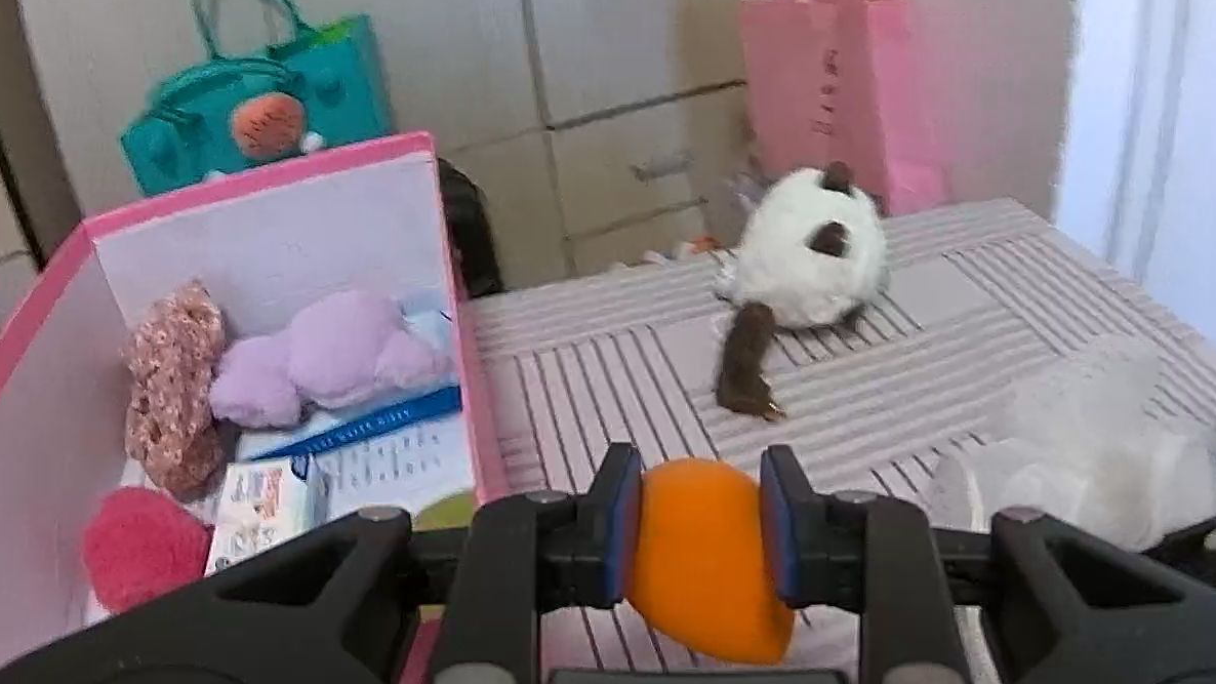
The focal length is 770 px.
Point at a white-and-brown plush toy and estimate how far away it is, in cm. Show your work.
Position in the image: (815, 267)
Endpoints: (713, 382), (862, 189)
Size in pixels = sqrt((862 - 713)^2 + (382 - 189)^2) = 244 px
Physical size ≈ 11.9 cm
Depth = focal length * physical size / size in pixels = 770 * 11.9 / 244 = 37.6 cm
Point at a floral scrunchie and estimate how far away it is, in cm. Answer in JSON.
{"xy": [169, 379], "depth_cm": 26.5}
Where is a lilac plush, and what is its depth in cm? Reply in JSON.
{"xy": [328, 359], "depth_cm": 30.4}
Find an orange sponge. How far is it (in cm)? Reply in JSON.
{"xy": [707, 564], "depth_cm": 13.2}
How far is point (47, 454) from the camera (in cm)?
23.0
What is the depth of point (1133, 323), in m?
0.370
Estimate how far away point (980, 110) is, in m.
0.738
